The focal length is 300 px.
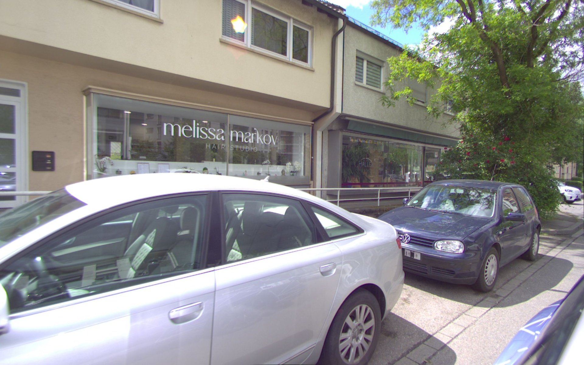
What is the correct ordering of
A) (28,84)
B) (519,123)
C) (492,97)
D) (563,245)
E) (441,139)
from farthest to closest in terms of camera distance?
(441,139) → (519,123) → (492,97) → (563,245) → (28,84)

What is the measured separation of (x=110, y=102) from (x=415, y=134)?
41.3 ft

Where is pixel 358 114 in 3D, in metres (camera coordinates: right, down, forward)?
(2.63, -2.31, 11.29)

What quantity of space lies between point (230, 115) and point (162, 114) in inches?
71.6

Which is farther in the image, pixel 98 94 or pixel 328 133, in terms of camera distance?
pixel 328 133

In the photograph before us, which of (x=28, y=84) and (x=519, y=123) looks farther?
(x=519, y=123)

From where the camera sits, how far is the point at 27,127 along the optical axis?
6067 millimetres

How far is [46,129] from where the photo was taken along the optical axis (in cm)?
624

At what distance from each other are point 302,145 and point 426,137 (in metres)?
7.89

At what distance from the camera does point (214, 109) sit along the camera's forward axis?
26.3ft

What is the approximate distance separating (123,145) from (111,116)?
10.4 feet

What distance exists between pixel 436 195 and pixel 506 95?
545cm

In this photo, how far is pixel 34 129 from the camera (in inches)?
240

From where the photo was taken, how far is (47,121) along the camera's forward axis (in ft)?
20.5

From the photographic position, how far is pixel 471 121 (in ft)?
40.0

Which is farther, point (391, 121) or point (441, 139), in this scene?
point (441, 139)

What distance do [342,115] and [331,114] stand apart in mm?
980

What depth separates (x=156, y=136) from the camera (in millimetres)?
13796

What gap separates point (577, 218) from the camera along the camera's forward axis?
10645mm

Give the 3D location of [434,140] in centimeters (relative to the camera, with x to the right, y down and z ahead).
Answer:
(765, -196, 1573)

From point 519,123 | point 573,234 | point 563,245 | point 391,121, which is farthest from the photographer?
point 391,121

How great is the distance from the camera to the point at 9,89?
19.7ft

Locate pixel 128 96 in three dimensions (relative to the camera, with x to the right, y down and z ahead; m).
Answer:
(-3.56, -1.76, 6.73)
